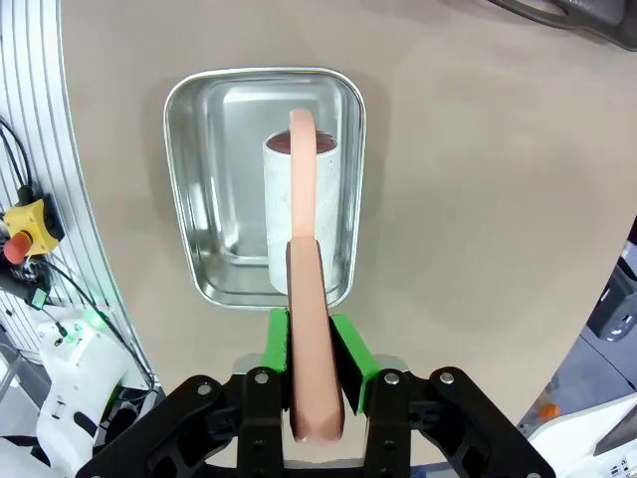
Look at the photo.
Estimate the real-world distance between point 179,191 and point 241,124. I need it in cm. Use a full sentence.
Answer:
The 3D distance between point 179,191 and point 241,124 comes to 7.2 centimeters.
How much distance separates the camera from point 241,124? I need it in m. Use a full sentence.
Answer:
From the viewpoint of this photo, point 241,124 is 0.265 meters away.
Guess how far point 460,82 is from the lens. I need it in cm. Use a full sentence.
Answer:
Relative to the camera, point 460,82 sits at a depth of 24.6 centimeters.
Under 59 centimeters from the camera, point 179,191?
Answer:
yes
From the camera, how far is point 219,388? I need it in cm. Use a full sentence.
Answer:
The camera is separated from point 219,388 by 9.9 centimeters.
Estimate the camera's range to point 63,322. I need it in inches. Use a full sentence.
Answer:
Looking through the camera, point 63,322 is about 22.1 inches away.
